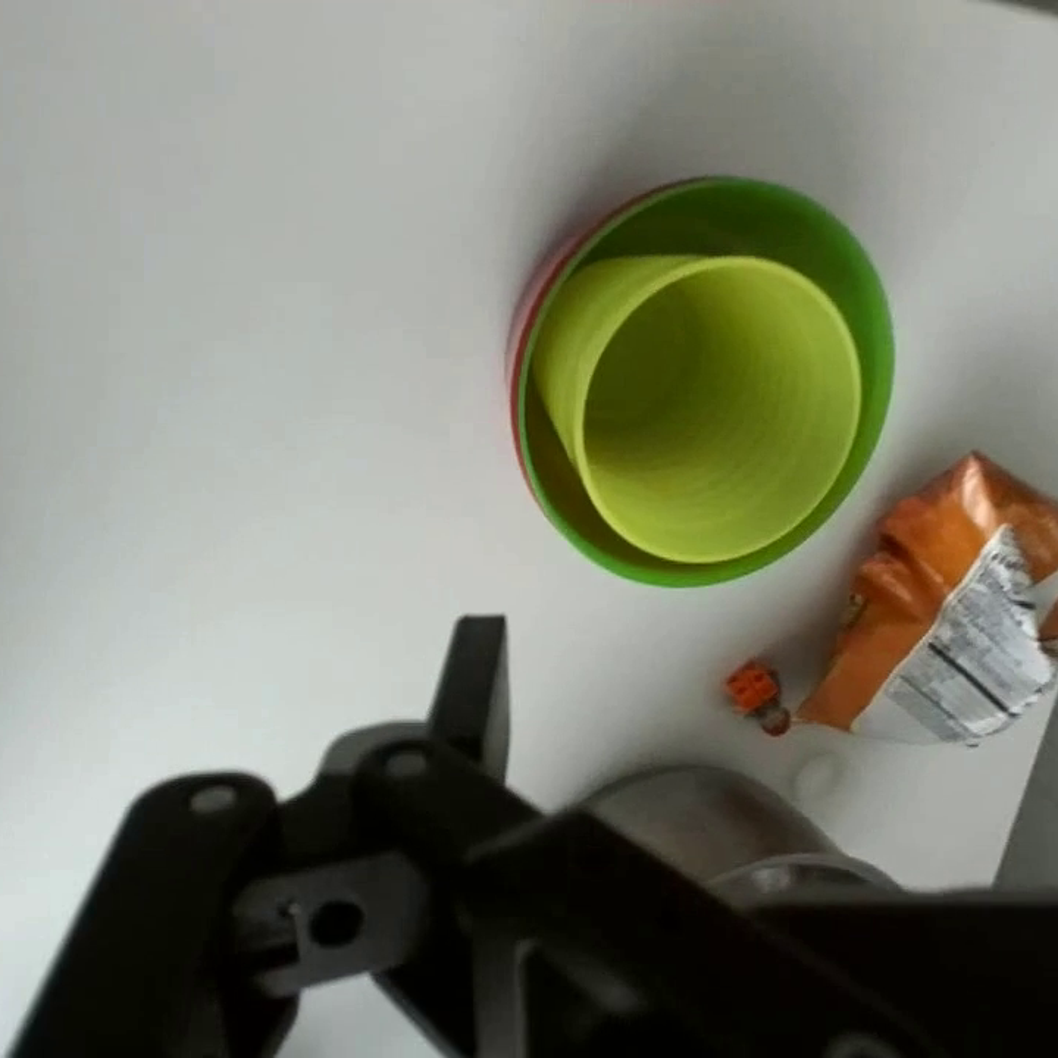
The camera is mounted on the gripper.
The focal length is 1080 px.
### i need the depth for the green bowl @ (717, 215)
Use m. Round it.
0.32 m

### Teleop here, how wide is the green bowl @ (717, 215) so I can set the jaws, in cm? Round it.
12 cm

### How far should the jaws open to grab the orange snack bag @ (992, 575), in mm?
84 mm

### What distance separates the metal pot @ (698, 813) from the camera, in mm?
415 mm

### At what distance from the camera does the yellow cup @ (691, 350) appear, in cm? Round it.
36 cm

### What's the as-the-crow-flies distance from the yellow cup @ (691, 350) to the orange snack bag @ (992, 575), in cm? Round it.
14 cm

